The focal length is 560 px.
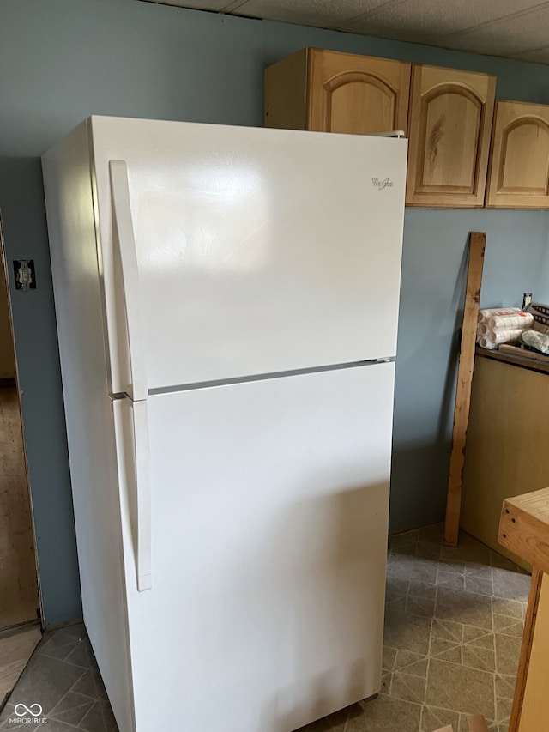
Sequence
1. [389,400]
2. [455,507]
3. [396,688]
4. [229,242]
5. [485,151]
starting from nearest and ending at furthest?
[229,242]
[389,400]
[396,688]
[485,151]
[455,507]

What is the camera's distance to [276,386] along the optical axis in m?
1.44

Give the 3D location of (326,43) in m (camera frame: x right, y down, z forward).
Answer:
(0.20, -1.25, 2.16)

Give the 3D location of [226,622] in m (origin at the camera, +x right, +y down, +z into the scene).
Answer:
(-0.13, 0.70, 1.52)

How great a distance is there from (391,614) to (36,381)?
167 cm

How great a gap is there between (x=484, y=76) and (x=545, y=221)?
3.18 feet

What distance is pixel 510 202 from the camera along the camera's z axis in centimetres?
248

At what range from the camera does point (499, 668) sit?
6.62 feet

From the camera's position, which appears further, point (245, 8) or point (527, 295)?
point (527, 295)

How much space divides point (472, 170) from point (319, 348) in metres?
1.35

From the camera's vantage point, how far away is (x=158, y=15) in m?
1.85

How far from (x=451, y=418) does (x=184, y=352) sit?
6.47 ft

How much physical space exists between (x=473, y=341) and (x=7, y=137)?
2.09 m

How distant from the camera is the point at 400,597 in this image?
2.40m

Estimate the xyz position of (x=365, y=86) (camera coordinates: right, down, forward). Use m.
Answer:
(0.32, -0.99, 1.97)

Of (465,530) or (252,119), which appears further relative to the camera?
(465,530)

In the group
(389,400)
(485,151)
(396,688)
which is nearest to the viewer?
(389,400)

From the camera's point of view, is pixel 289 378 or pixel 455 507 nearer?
pixel 289 378

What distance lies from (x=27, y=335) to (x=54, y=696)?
1232mm

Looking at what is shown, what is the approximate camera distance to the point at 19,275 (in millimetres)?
1876

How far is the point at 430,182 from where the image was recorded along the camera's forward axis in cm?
225

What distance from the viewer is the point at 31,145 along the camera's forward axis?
179cm

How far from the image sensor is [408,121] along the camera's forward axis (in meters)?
2.11
